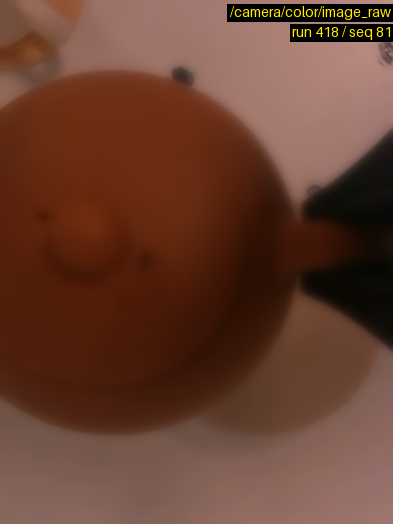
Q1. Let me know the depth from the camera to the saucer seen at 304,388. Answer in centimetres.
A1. 24.0

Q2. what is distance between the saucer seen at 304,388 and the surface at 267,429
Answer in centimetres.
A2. 2.7

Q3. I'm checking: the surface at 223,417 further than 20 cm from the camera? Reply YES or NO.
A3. YES

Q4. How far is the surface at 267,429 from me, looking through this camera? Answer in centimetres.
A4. 24.5

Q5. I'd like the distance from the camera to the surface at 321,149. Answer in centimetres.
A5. 22.4

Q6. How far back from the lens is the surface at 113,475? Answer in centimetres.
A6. 25.3

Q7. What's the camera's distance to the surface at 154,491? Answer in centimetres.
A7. 25.2

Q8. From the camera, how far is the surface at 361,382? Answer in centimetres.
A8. 23.9

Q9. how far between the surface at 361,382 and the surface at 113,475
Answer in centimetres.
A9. 13.1

